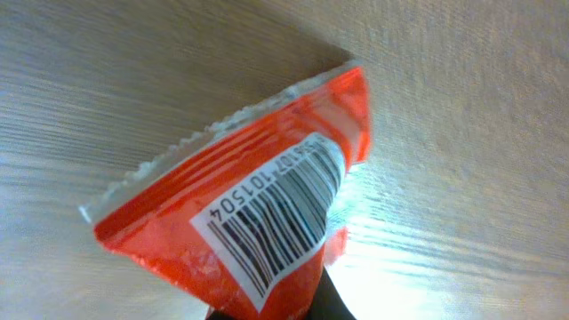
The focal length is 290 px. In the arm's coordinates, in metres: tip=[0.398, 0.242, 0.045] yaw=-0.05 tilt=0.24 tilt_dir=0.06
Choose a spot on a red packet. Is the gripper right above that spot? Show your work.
Red packet: pixel (279, 156)
Where the gripper would land: (257, 190)
Error right in the picture ≈ 0.002 m
Error up in the picture ≈ 0.032 m
Picture right, in the arm's axes = (cos(yaw), sin(yaw)) = (cos(-0.05), sin(-0.05)) = (0.999, -0.050)
Picture up, in the arm's axes = (-sin(yaw), cos(yaw)) = (0.050, 0.999)
Move = error right × picture right + error up × picture up = 0.002 × (0.999, -0.050) + 0.032 × (0.050, 0.999) = (0.004, 0.032) m
New position = tip + move = (0.398, 0.242) + (0.004, 0.032) = (0.402, 0.274) m
Distance to move = √(0.004² + 0.032²) = 0.032 m
Lined up (within 0.02 m)? 0.032 ≥ 0.02, so no
